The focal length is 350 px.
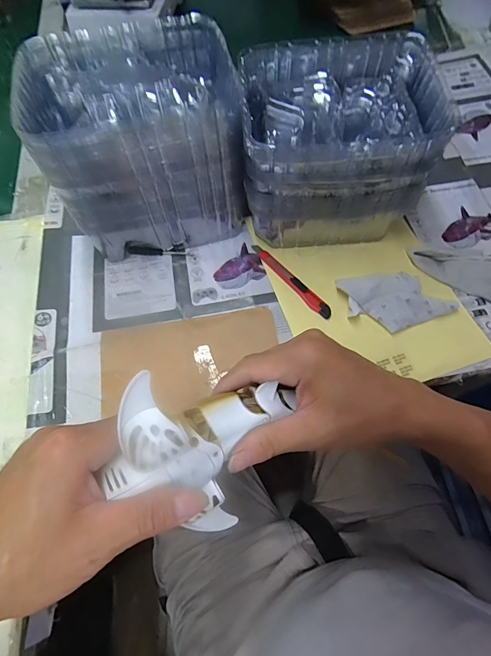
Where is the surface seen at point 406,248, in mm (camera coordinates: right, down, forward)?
(213, -105, 465)

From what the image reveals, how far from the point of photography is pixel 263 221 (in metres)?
0.427

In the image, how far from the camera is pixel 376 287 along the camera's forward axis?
1.369 ft

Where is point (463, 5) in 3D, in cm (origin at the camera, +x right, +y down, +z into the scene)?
(46.5, -68.6, 74.7)

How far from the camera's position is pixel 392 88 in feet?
1.250

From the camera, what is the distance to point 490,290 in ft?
1.398

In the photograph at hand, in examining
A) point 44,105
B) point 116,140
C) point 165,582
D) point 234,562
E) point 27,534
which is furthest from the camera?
point 165,582

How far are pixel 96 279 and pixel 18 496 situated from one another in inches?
12.69

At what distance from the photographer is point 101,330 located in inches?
16.90

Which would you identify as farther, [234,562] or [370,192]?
[234,562]

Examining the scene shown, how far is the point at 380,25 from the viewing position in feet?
2.261

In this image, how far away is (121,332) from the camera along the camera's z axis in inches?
16.62

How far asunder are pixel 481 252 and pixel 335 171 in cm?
25.3

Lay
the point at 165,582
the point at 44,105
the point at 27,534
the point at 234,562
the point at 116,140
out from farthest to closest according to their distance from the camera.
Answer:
the point at 165,582, the point at 234,562, the point at 44,105, the point at 116,140, the point at 27,534

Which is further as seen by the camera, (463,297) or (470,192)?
(470,192)

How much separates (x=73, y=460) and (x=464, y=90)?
77.4cm

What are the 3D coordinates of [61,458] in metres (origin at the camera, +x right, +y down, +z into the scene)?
(-0.102, 0.072, 0.195)

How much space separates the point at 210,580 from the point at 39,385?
0.314 m

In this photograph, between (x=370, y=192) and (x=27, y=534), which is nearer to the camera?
(x=27, y=534)

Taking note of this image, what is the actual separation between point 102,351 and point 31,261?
6.82 inches

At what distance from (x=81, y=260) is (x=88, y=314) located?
8.3cm

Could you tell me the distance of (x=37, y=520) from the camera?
7.08 inches

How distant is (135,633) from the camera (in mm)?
723
